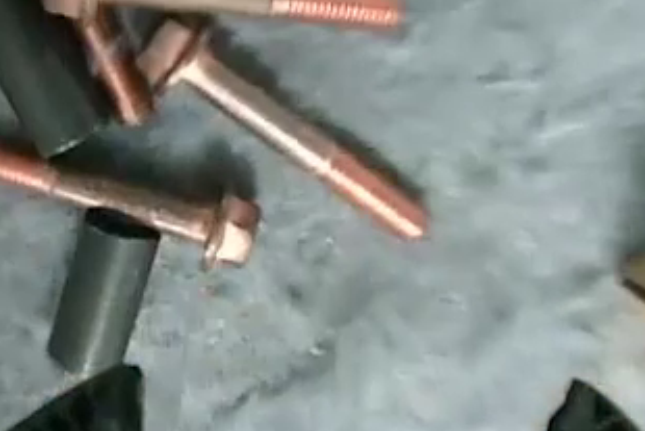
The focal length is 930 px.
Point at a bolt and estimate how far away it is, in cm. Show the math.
Location: (182, 57)
Opposite edges: (151, 41), (413, 196)
Size in pixels = √((413 − 151)² + (196 − 41)²) = 304 px
Real size ≈ 6.8 cm
Distance from the camera = focal length × real size ÷ size in pixels = 930 × 6.8 ÷ 304 = 20.8 cm
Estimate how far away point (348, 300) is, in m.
0.217
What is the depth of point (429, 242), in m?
0.215
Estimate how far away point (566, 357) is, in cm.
22.1
